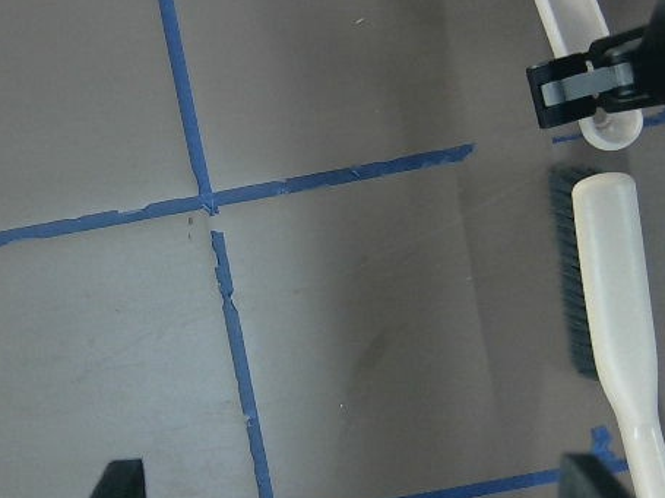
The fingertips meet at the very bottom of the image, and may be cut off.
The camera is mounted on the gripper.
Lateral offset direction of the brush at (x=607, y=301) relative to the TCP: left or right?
My answer: right.

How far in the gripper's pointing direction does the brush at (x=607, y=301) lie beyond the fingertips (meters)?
About 0.252 m, forward only.

